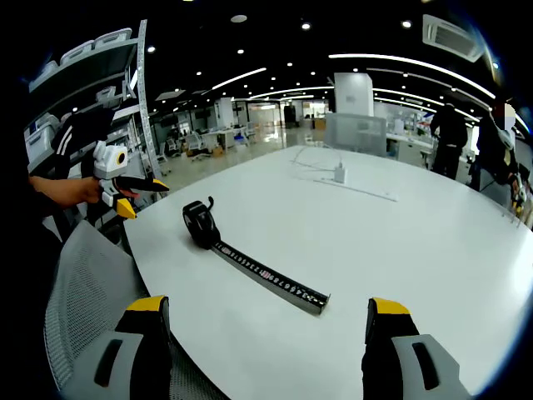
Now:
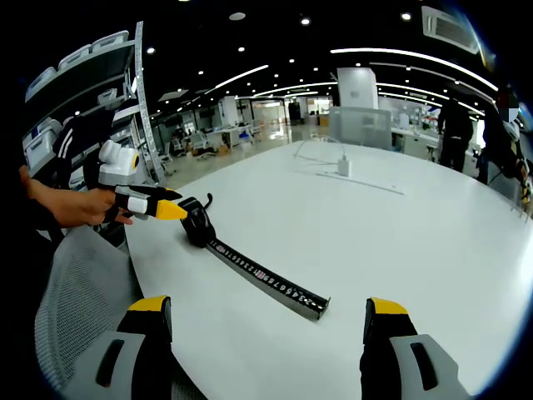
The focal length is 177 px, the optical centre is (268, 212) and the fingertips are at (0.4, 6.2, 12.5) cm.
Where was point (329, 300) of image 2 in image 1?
[329, 296]
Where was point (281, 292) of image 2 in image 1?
[285, 290]
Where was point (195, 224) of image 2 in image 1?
[202, 227]
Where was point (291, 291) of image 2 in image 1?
[294, 289]
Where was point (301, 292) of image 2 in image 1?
[303, 289]
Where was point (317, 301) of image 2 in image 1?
[318, 298]
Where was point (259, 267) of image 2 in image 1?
[264, 268]
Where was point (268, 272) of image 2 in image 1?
[273, 272]
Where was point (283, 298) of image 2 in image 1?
[288, 295]
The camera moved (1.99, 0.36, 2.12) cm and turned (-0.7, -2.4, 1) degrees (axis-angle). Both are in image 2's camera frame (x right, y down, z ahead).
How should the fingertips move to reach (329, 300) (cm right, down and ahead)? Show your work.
Match in image 1: (329, 296)
Lens distortion: too large to triangulate
Estimated depth ≈ 18.0 cm
Right of the camera ≈ 7.1 cm
Down from the camera ≈ 10.2 cm
From the fingertips = (right, down, depth) - fingertips = (7.1, 10.2, 18.0) - (0.4, 6.2, 12.5) = (6.7, 4.0, 5.5) cm
Would the fingertips close on that exact spot? no
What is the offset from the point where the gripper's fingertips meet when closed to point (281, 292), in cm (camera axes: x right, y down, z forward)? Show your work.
Match in image 1: (285, 290)
Lens distortion: too large to triangulate
Estimated depth ≈ 20.9 cm
Right of the camera ≈ 1.6 cm
Down from the camera ≈ 10.2 cm
From the fingertips = (right, down, depth) - fingertips = (1.6, 10.2, 20.9) - (0.4, 6.2, 12.5) = (1.2, 4.0, 8.4) cm
Would the fingertips close on that exact spot? no
